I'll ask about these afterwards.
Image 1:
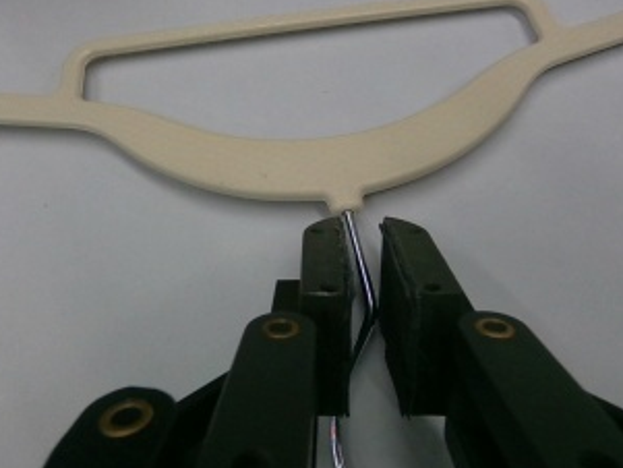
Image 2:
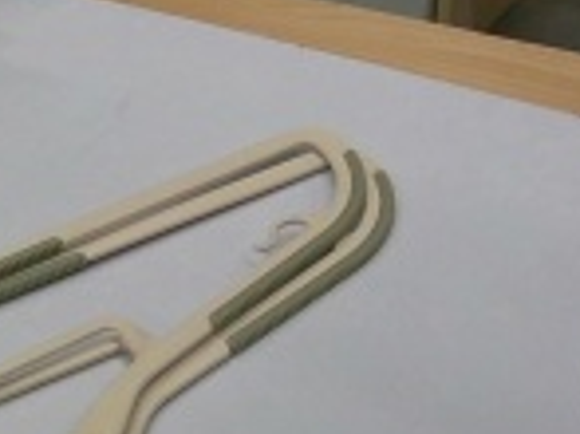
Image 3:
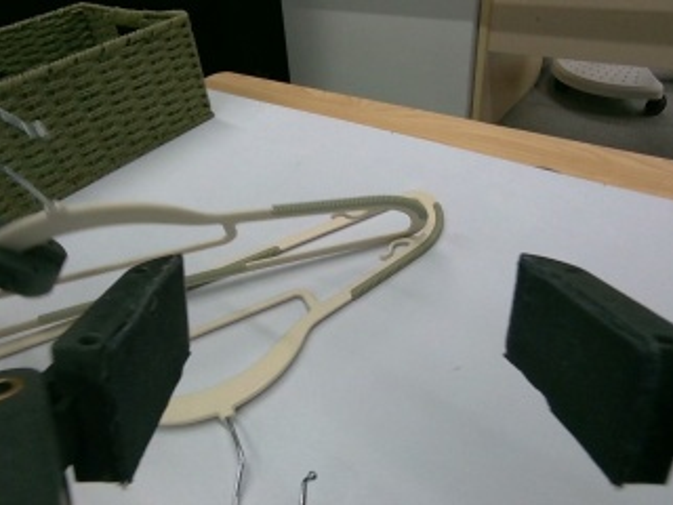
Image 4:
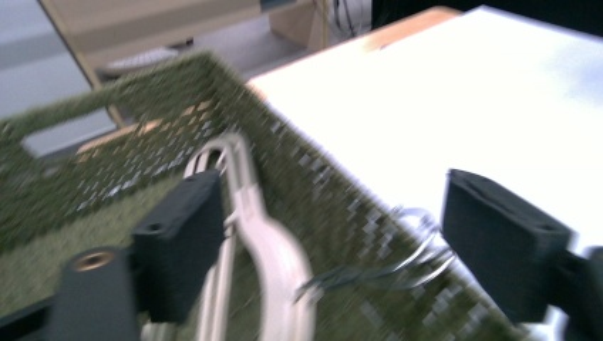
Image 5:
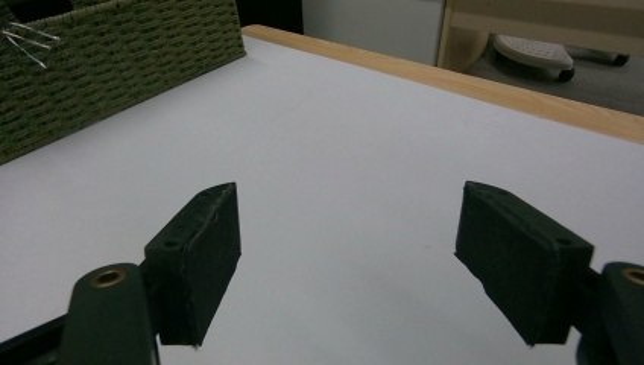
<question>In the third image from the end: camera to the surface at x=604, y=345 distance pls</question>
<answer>~7.5 centimetres</answer>
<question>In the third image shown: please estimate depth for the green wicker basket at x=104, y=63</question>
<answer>~43.5 centimetres</answer>
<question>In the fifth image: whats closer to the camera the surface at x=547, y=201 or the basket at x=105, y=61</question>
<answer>The surface at x=547, y=201</answer>
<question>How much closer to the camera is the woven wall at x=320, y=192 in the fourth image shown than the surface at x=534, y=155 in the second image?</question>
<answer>17.5 centimetres</answer>
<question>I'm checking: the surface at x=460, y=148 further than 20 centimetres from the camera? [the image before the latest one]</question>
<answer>Yes</answer>
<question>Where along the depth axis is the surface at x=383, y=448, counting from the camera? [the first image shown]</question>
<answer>~9.4 centimetres</answer>
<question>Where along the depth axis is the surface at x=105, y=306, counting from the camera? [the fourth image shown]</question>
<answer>~4.9 centimetres</answer>
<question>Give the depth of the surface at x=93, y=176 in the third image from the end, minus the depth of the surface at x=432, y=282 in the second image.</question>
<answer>13.4 centimetres</answer>
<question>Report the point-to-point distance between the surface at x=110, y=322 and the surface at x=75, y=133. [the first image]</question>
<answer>~6.0 centimetres</answer>
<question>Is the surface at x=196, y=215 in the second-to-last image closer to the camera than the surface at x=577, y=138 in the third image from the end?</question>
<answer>Yes</answer>
